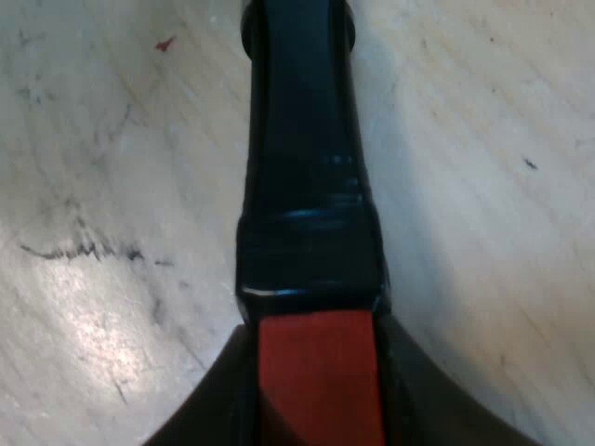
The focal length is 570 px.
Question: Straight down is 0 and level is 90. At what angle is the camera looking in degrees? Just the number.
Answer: 14

